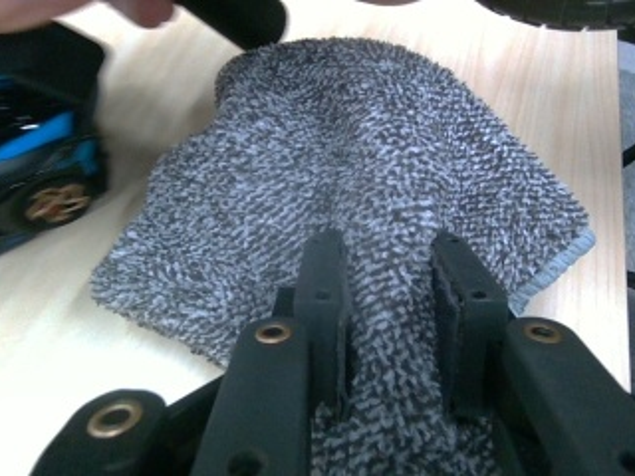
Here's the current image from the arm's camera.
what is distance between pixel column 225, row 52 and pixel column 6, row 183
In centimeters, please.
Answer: Around 11.2 cm
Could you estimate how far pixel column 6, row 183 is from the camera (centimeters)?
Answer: Around 12.8 cm
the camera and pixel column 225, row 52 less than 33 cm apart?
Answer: Yes
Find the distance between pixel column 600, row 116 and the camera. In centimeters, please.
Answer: Around 20.5 cm
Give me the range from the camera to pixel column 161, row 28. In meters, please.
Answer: Around 0.205 m
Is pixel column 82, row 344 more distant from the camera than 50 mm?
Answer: Yes
